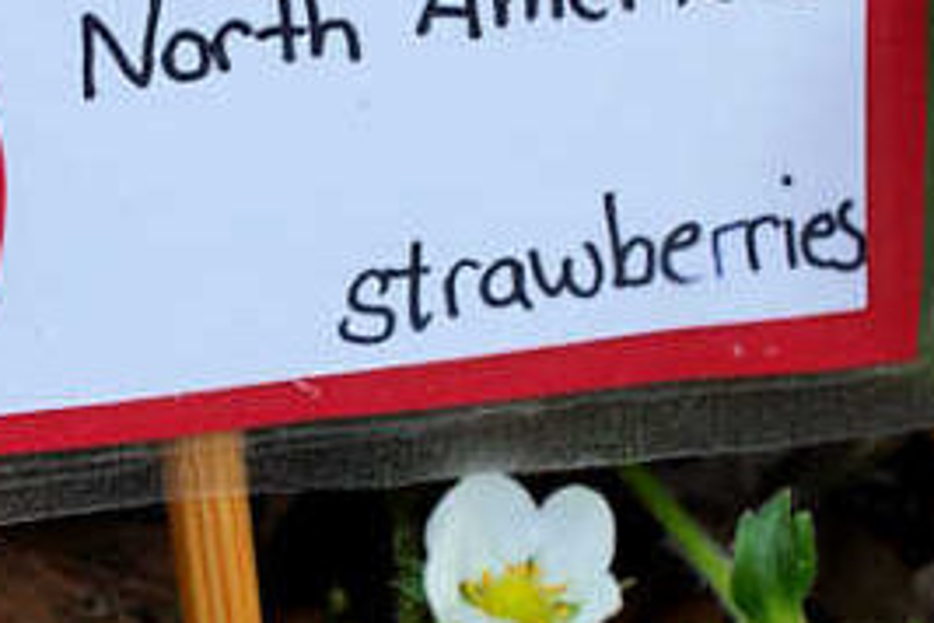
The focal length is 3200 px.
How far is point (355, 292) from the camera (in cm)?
39.0
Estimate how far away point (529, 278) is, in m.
0.393
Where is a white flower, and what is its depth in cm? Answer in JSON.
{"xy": [519, 568], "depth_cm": 40.4}
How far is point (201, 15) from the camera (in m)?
0.379
